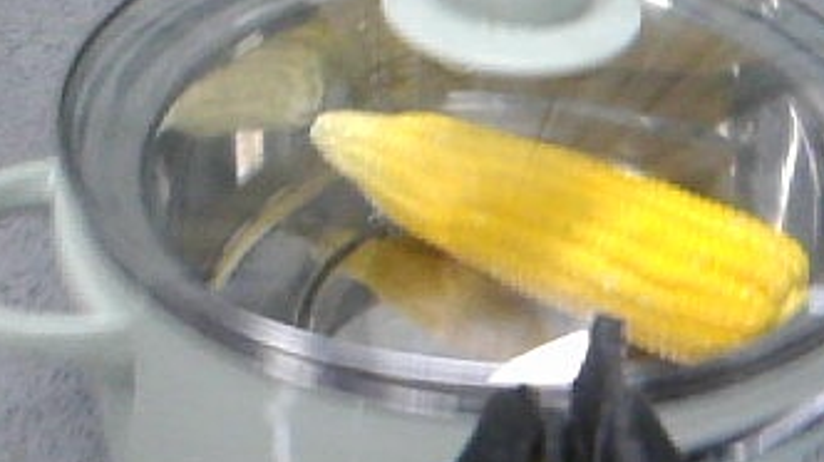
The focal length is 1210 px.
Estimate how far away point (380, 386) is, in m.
0.260
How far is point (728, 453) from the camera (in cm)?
27.8
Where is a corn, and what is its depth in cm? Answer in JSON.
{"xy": [594, 237], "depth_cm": 30.7}
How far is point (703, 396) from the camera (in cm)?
27.0
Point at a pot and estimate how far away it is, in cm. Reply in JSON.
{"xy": [291, 361], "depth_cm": 26.3}
